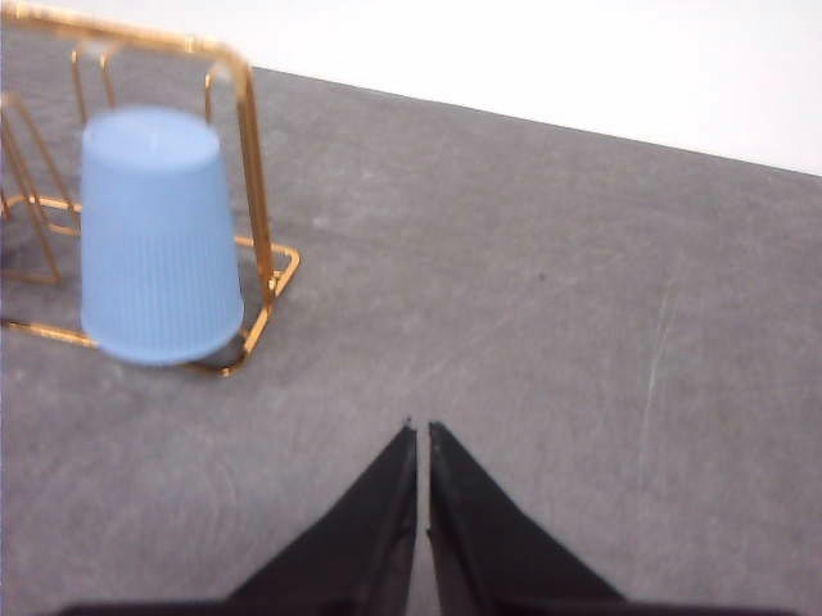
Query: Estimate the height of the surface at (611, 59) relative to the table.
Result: Approximately 0.080 m.
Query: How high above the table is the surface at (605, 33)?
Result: Approximately 0.103 m.
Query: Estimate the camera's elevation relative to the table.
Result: Approximately 0.276 m.
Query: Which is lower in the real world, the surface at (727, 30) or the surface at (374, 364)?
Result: The surface at (374, 364).
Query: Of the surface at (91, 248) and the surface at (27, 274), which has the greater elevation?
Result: The surface at (91, 248).
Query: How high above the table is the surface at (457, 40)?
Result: Approximately 0.071 m.
